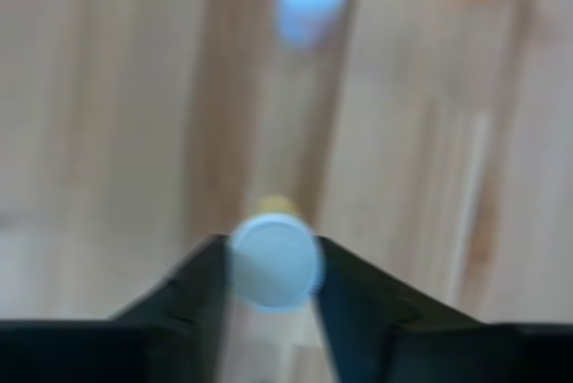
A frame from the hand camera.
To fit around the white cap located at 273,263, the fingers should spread 2.6 cm.
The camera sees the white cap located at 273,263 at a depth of 9.3 cm.
